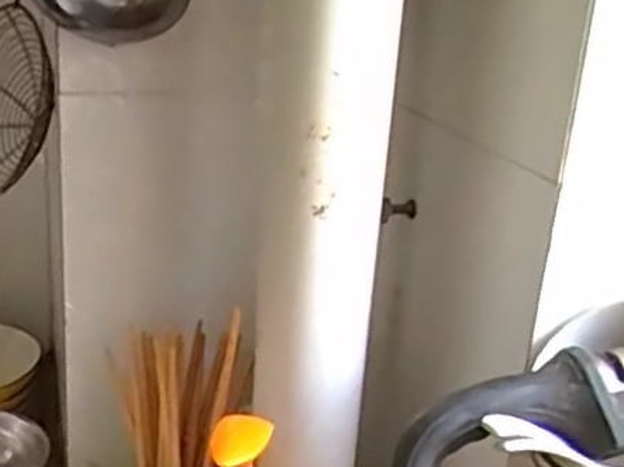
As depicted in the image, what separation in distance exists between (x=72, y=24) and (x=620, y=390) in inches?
17.40

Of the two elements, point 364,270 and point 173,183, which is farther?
point 173,183

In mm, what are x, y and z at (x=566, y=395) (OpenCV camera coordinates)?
(136, 87, 495)

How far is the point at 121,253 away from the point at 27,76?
233mm

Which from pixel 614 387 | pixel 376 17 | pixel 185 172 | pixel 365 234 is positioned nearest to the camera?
pixel 614 387

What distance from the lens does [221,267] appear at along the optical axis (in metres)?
0.891

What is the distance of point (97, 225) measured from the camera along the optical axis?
37.25 inches

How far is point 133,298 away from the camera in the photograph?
3.169 feet

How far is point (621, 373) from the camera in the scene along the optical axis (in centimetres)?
50.6

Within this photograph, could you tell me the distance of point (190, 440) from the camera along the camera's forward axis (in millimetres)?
708

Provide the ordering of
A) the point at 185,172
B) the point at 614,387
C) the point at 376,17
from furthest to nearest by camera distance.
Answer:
the point at 185,172
the point at 376,17
the point at 614,387

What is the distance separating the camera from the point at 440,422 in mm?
473

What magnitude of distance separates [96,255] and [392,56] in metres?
0.481

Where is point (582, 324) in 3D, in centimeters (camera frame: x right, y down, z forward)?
(16.2, 5.5, 55.7)

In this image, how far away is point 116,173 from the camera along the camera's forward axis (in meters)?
0.892

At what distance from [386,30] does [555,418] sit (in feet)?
0.854

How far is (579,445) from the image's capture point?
19.47 inches

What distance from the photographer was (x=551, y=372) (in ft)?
1.659

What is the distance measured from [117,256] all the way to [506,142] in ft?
1.589

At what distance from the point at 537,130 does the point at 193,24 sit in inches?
16.55

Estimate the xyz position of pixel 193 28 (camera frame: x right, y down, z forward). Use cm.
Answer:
(-11.4, -19.7, 88.8)

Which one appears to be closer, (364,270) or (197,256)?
(364,270)
